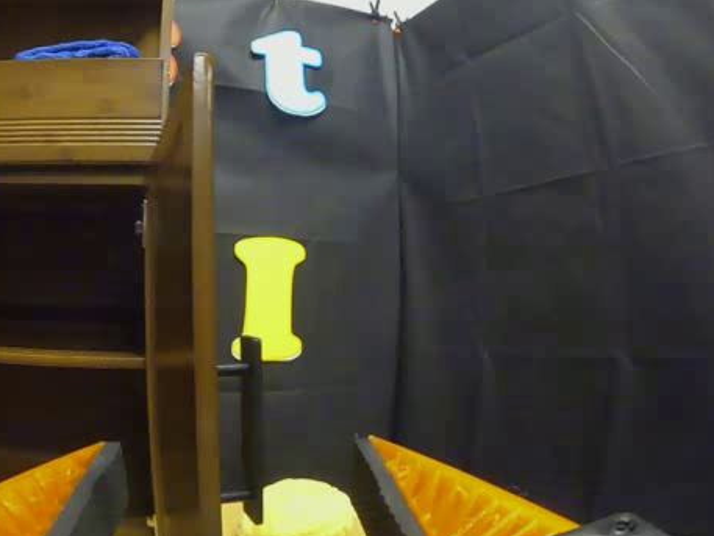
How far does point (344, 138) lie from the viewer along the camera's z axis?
4.106ft

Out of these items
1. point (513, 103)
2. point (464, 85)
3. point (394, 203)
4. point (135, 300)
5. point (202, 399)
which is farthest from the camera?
point (394, 203)

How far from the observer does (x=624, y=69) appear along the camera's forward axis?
0.76 meters

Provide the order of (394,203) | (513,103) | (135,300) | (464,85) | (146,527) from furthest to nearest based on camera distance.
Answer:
1. (394,203)
2. (464,85)
3. (513,103)
4. (135,300)
5. (146,527)

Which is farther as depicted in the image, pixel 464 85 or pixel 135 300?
pixel 464 85

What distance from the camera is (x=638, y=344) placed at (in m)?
0.75

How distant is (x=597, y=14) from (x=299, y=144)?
78.4cm

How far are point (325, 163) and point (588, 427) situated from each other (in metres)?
0.90

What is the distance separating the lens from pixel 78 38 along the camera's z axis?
0.80 meters

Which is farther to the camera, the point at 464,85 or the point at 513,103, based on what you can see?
the point at 464,85

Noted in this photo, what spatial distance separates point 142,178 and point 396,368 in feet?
3.08

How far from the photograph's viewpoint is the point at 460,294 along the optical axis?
1.11 m

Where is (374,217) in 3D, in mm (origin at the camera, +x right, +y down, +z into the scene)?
(46, -142, 1267)

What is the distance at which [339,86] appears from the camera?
1266mm

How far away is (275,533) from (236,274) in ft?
2.20

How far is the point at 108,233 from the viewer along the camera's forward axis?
0.79 m

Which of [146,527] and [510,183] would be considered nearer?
[146,527]

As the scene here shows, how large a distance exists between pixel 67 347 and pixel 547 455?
851mm

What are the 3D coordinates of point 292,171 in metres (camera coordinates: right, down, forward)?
(-0.151, -0.265, 1.182)

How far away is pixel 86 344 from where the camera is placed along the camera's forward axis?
55.7 cm

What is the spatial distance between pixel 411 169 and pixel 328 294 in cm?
42.4

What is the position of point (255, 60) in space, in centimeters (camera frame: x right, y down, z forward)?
(-24.2, -60.6, 116.9)

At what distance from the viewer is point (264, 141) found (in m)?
1.16
